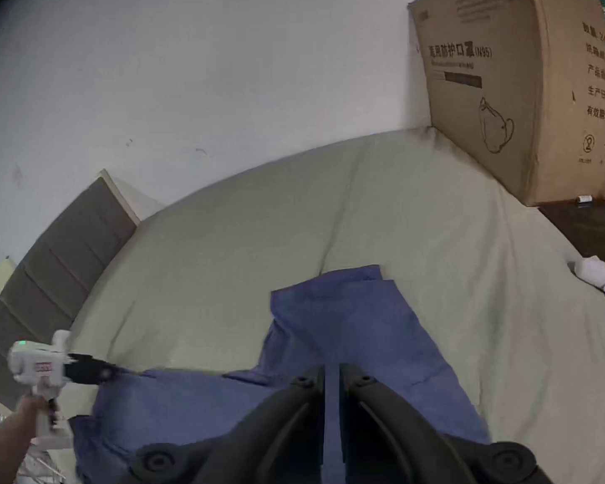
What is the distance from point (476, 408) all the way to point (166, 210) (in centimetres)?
126.3

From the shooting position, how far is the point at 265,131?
86.7cm

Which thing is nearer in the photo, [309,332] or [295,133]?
[309,332]

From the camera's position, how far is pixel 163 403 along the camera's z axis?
10.19 inches

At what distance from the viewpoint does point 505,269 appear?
24.1 cm

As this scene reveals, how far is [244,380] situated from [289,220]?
1.101 ft

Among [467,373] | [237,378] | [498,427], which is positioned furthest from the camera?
[237,378]

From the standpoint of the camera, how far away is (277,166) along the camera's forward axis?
842mm

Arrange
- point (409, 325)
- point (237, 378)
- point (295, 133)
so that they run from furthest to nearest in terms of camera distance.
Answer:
point (295, 133), point (237, 378), point (409, 325)

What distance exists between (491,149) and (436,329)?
0.454m

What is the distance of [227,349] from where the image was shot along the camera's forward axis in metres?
0.306

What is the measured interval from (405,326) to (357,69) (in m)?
0.843

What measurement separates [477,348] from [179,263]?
0.622 metres

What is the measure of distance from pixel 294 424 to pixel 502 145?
576mm

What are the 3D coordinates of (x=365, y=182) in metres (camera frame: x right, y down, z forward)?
(0.144, -0.141, 0.532)

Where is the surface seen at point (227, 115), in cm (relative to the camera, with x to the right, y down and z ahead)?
(-30.1, -49.6, 83.3)

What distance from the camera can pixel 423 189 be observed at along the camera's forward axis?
43.9 cm

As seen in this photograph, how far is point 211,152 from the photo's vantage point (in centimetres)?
92.9

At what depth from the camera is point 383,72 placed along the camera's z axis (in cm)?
68.0

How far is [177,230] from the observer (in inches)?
29.43

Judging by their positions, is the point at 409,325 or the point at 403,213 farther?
the point at 403,213

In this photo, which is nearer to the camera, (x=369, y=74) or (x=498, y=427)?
(x=498, y=427)

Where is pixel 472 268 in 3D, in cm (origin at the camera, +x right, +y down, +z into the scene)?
(22.9, 3.1, 26.4)
